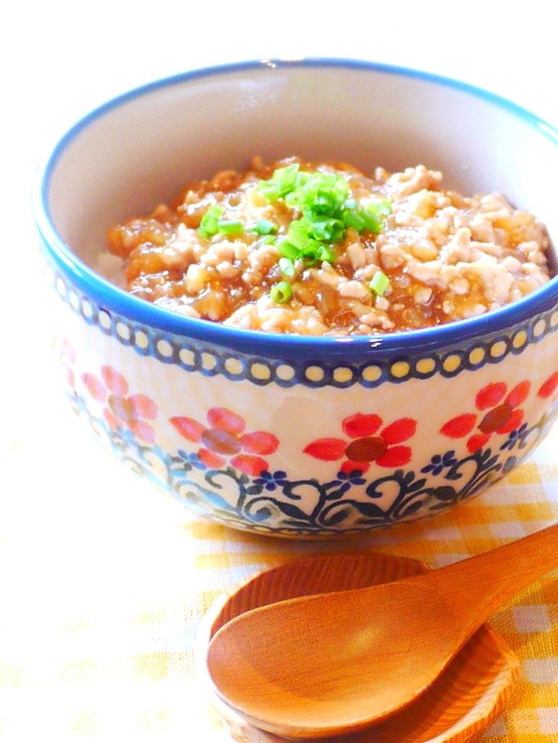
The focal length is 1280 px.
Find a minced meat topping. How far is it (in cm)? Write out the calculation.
Pixel: (331, 250)
Opposite edges: (112, 250), (546, 250)
Apparent span = 546 - 112 = 434 px
Actual span ≈ 10.8 cm
Depth = focal length · actual span / apparent span = 1280 · 10.8 / 434 = 31.9 cm
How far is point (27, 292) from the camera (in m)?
0.402
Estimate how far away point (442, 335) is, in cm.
25.1
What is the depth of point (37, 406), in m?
0.350
